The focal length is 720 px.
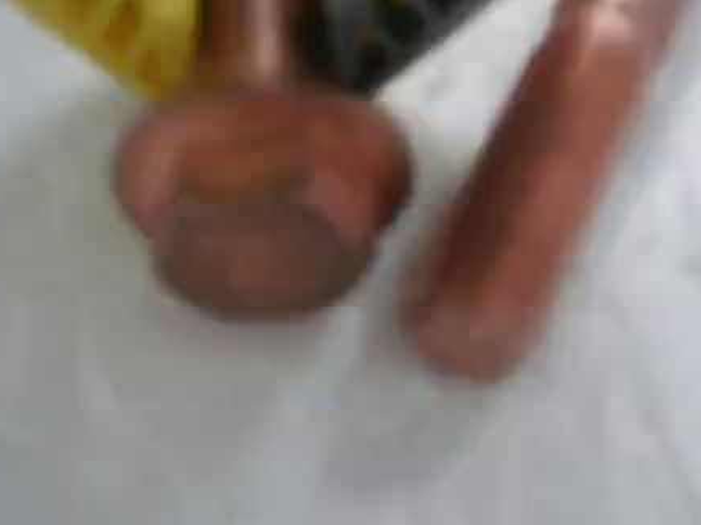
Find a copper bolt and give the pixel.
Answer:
[259,199]

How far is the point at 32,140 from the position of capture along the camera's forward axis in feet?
0.425

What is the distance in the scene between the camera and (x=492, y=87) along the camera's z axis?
0.418 feet

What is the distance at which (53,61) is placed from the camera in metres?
0.127

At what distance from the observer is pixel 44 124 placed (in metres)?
0.129

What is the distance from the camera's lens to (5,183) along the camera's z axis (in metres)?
0.130

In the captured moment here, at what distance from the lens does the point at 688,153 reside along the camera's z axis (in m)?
0.127

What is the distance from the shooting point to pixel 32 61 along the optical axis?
127mm

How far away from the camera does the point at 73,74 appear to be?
12.7 cm
